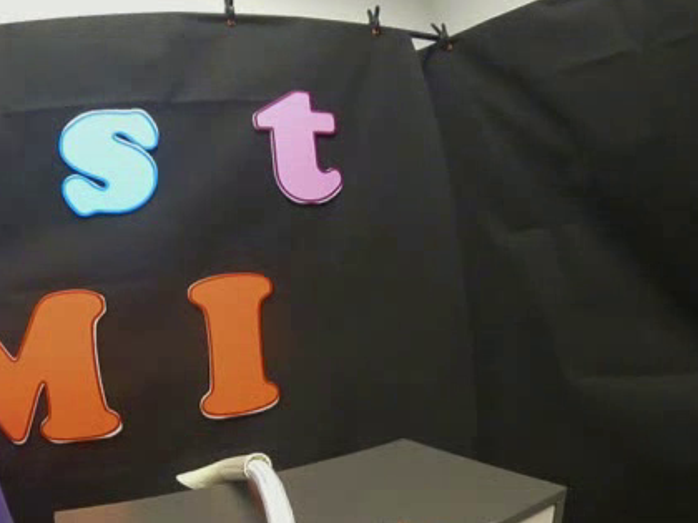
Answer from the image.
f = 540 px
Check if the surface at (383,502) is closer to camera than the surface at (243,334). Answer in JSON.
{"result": true}
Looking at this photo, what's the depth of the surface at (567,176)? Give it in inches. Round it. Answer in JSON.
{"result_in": 48}
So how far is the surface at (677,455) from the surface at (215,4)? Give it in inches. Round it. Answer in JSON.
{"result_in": 67}
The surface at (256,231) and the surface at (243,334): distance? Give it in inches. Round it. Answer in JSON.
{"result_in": 10}
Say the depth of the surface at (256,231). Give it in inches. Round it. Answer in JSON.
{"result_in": 46}
